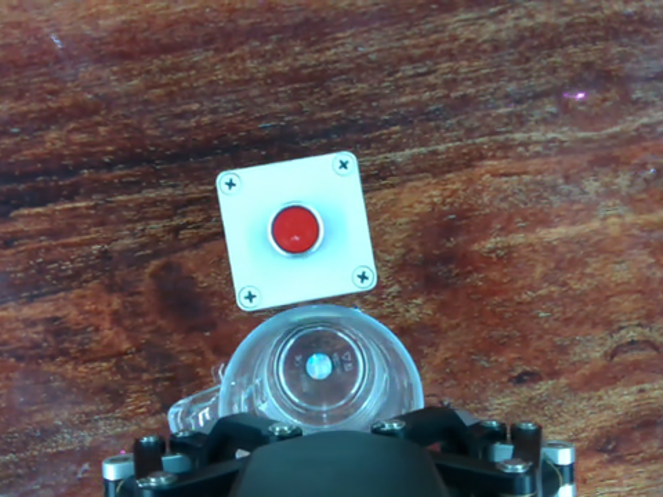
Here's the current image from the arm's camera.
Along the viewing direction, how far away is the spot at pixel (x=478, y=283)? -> 41.2 cm, roughly.
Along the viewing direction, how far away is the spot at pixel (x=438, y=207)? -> 41.3 cm, roughly.
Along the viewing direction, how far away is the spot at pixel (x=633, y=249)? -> 41.4 cm, roughly.
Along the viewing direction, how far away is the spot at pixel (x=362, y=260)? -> 32.6 cm, roughly.
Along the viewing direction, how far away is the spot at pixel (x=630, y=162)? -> 41.5 cm, roughly.
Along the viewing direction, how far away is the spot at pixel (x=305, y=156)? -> 41.0 cm, roughly.
